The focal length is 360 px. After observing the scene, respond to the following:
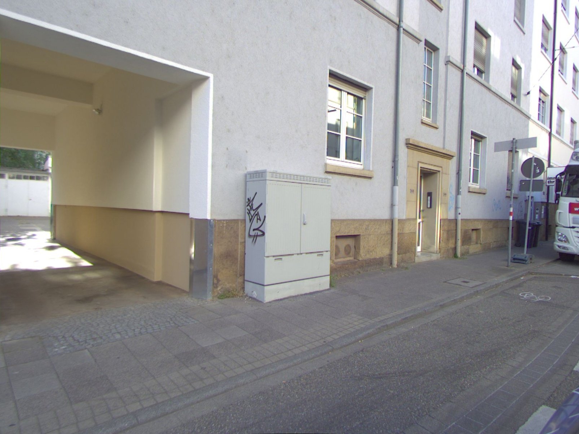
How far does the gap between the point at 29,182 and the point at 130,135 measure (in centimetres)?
2262

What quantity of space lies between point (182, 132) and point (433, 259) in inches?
277

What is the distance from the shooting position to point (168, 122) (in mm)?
6070

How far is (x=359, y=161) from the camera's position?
25.3ft

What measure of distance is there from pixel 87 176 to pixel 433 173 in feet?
30.6

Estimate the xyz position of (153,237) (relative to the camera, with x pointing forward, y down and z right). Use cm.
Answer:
(644, 35, -241)

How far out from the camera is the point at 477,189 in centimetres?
1150

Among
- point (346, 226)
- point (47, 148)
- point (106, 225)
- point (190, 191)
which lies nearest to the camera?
point (190, 191)

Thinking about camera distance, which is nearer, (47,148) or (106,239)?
(106,239)

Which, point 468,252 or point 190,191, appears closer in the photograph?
point 190,191

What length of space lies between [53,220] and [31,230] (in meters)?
3.65

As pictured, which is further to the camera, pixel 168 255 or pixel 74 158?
pixel 74 158

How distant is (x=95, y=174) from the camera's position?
29.1 ft

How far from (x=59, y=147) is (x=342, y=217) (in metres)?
10.1

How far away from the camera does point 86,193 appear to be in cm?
947

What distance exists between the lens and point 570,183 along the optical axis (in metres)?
11.6

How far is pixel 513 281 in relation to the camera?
7.54m

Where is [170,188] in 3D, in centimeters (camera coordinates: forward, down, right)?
(604, -46, -198)

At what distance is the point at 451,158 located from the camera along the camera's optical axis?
33.7 ft

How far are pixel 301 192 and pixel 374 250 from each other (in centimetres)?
301

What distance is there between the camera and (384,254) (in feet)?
26.6

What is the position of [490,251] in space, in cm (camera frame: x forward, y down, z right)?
(1192, 110, 676)

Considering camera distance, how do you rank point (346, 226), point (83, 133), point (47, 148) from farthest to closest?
point (47, 148), point (83, 133), point (346, 226)
